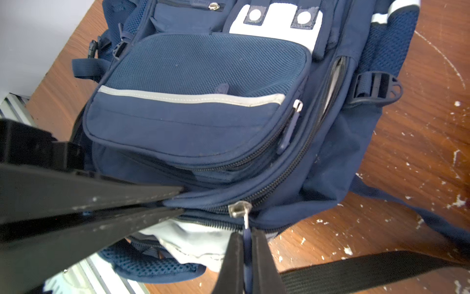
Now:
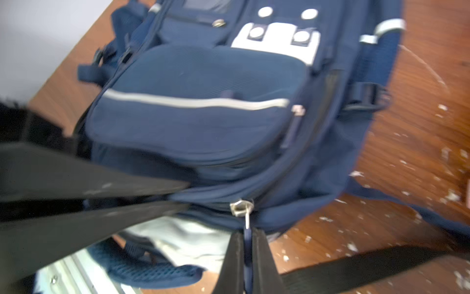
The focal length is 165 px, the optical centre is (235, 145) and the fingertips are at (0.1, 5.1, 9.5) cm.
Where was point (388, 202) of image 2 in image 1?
[389, 206]
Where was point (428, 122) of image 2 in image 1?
[439, 121]
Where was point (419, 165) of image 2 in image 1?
[425, 168]
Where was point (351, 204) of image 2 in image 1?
[349, 208]
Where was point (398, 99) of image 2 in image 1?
[407, 95]
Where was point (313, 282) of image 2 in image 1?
[307, 284]
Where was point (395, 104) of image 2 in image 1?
[404, 100]
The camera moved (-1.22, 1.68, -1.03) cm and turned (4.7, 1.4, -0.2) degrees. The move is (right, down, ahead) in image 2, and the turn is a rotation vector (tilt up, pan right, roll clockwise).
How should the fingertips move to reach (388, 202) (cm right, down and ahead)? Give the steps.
Same point in image 1: (389, 206)
Lens distortion: small
Corrected for the turn = (389, 206) rotated by (-4.7, -1.4, 0.2) degrees = (386, 221)
Shift in y = 221 - 202 = 19 px
Pixels from centre = 221 - 145 = 76 px
Depth = (focal length × move down - pixels from centre × move ahead) / shift = (165 × 1.68 - 76 × (-1.03)) / 19 = (277.2 - (-78.28)) / 19 = 355.48 / 19 = 18.7 cm
Right of the camera ≈ 17.4 cm
Down from the camera ≈ 6.0 cm
From the fingertips = (right, down, depth) - fingertips = (17.4, 6.0, 18.7) - (0.1, 5.1, 9.5) = (17.3, 0.9, 9.2) cm
Is that point where the fingertips would close? no
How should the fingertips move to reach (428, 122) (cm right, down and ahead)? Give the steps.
Same point in image 1: (439, 121)
Lens distortion: small
Corrected for the turn = (439, 121) rotated by (-4.7, -1.4, 0.2) degrees = (428, 136)
Shift in y = 136 - 122 = 14 px
Pixels from centre = 136 - 145 = -9 px
Depth = (focal length × move down - pixels from centre × move ahead) / shift = (165 × 1.68 - (-9) × (-1.03)) / 14 = (277.2 - 9.27) / 14 = 267.93 / 14 = 19.1 cm
Right of the camera ≈ 22.4 cm
Down from the camera ≈ -2.5 cm
From the fingertips = (right, down, depth) - fingertips = (22.4, -2.5, 19.1) - (0.1, 5.1, 9.5) = (22.3, -7.6, 9.6) cm
Is that point where the fingertips would close? no
